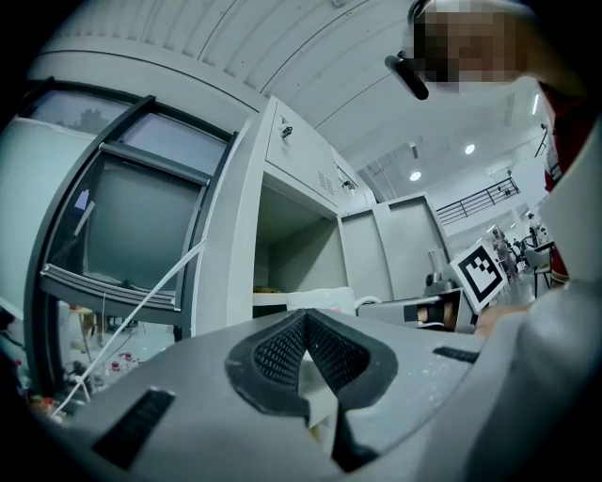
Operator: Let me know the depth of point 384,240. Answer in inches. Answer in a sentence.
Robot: It's about 12.7 inches away.
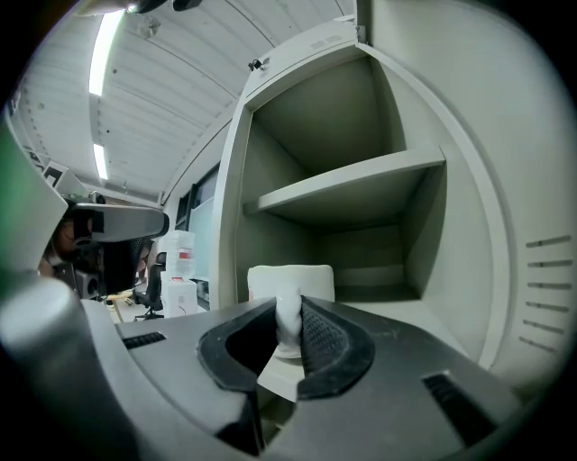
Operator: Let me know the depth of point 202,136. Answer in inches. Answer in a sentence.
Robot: It's about 66.4 inches away.
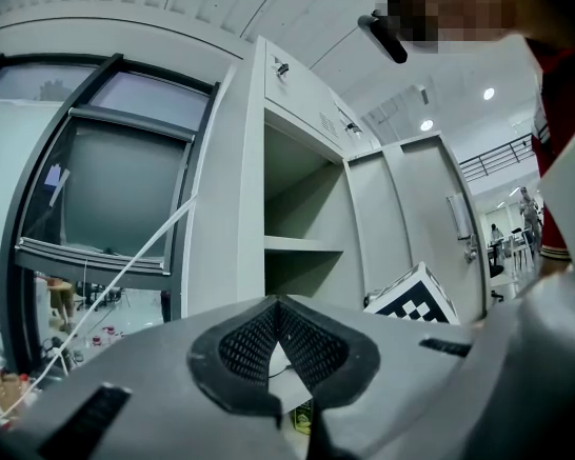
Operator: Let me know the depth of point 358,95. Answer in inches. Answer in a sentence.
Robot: It's about 52.9 inches away.
